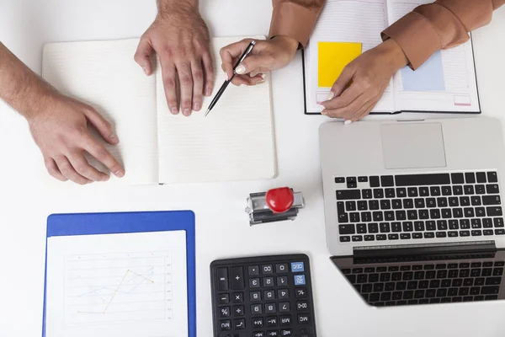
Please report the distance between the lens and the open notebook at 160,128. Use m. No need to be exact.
Roughly 0.96 m
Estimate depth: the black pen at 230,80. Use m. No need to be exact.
Roughly 0.94 m
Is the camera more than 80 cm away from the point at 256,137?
Yep
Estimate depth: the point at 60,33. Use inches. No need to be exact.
Roughly 39 in
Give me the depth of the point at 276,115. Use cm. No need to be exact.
Roughly 98 cm
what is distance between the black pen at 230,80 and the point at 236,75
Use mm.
Roughly 17 mm
